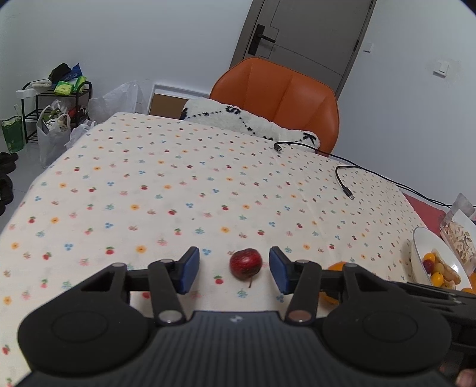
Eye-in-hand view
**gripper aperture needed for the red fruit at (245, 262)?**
2.4 cm

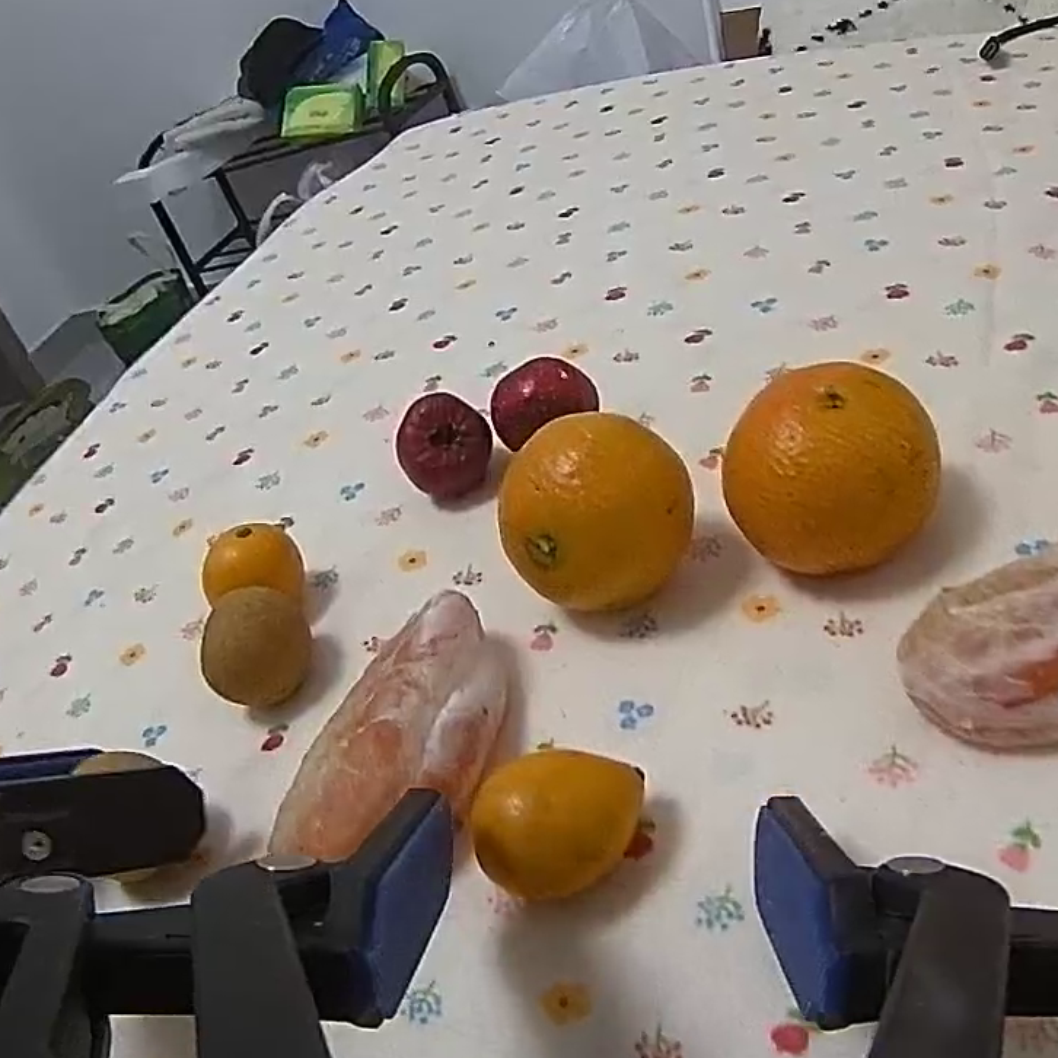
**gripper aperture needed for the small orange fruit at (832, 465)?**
4.2 cm

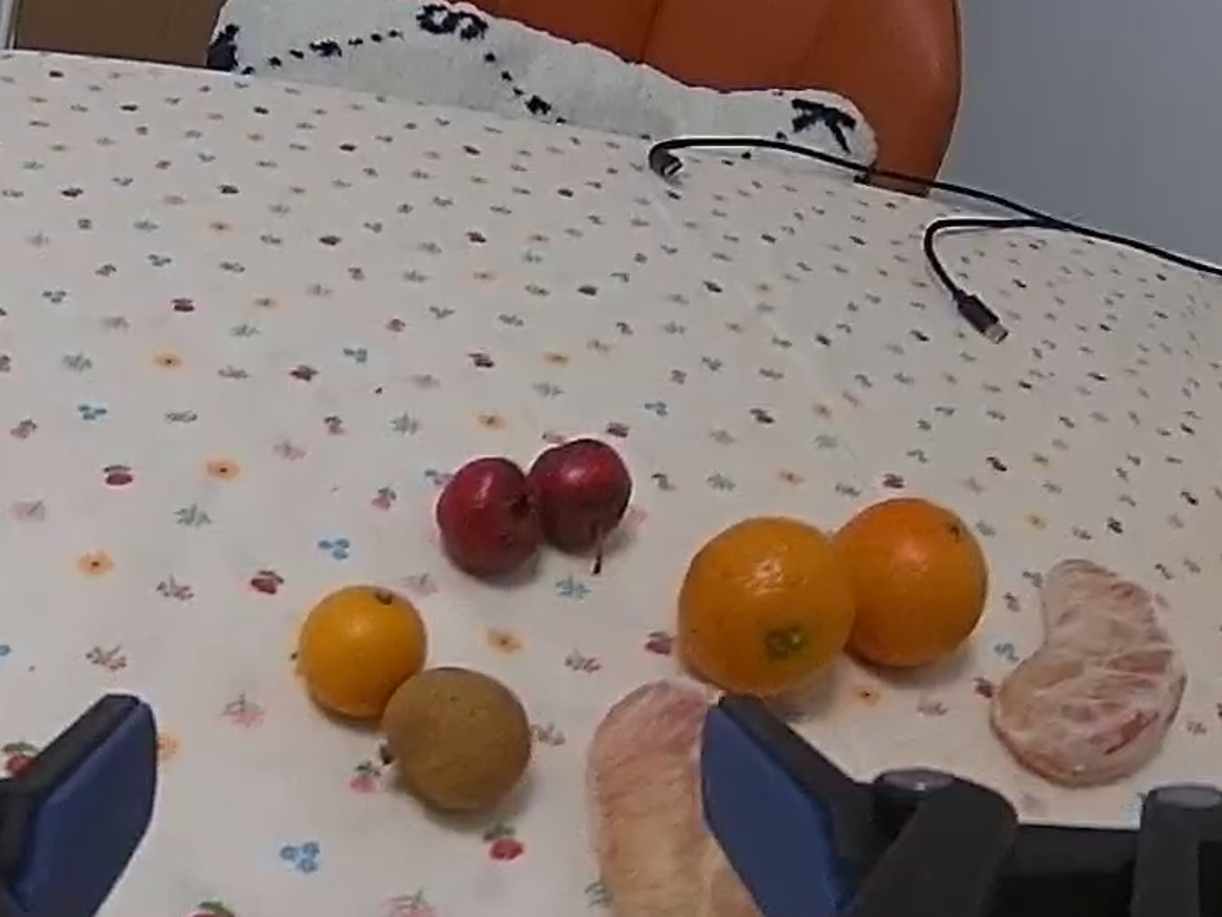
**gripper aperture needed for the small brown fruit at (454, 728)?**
2.7 cm

